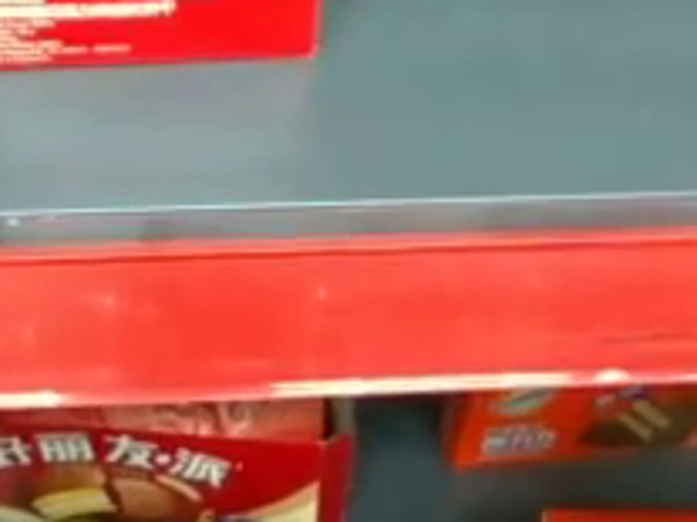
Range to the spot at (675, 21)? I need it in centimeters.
~31.9 centimetres
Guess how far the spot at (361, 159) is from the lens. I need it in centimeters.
~26.3 centimetres
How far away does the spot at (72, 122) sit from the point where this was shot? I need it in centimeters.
~26.2 centimetres
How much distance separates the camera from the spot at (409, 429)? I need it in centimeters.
~67.0 centimetres
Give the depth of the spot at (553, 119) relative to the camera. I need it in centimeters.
~28.1 centimetres
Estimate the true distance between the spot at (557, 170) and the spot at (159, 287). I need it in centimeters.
~9.8 centimetres
